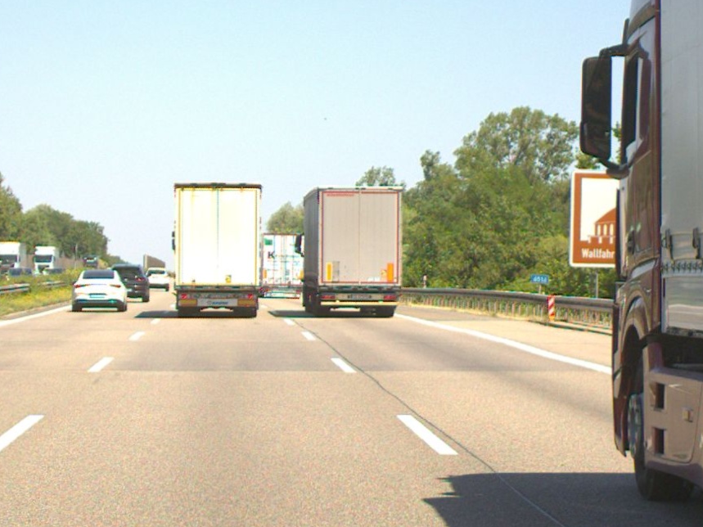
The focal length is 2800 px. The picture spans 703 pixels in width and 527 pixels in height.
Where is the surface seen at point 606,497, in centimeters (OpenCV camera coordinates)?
(167, 153, 1842)

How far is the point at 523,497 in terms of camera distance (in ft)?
61.0

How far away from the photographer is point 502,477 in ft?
65.8

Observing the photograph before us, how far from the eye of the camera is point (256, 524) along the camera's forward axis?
16.6m

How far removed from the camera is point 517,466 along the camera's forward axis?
21139 millimetres

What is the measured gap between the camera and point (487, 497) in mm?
18398

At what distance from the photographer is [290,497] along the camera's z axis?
1831cm

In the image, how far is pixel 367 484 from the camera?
64.4 feet

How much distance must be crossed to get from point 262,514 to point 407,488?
2420mm

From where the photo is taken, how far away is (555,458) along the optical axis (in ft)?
72.6

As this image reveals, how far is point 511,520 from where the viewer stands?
1695 centimetres

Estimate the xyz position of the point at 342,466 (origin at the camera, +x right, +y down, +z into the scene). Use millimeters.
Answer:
(-65, 1510, 21021)

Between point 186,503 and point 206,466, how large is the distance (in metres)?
2.95

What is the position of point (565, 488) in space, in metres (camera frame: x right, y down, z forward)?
(1.46, 1.54, 19.25)
